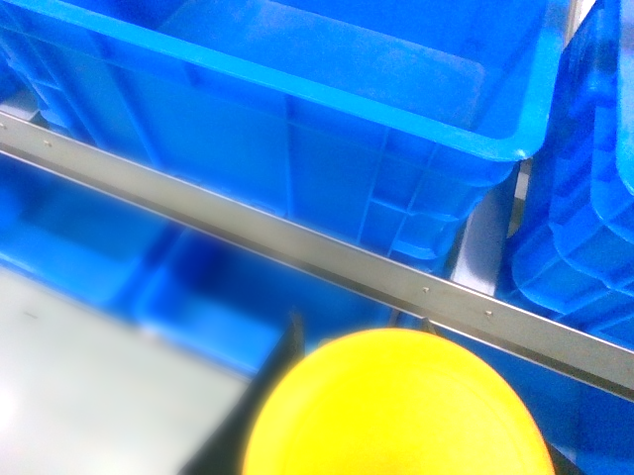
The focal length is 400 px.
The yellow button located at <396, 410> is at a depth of 7 centimetres.
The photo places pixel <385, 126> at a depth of 22 centimetres.
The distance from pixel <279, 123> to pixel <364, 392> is 21 centimetres.
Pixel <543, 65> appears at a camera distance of 24 centimetres.
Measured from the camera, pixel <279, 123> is 25 centimetres away.
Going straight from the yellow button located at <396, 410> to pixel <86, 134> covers 41 centimetres.
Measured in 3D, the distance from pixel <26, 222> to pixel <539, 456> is 113 centimetres.
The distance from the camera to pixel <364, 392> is 7 centimetres.
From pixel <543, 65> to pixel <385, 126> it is 11 centimetres.
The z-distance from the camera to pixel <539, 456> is 6 centimetres.
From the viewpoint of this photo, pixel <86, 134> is 37 centimetres away.
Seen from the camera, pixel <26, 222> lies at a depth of 92 centimetres.
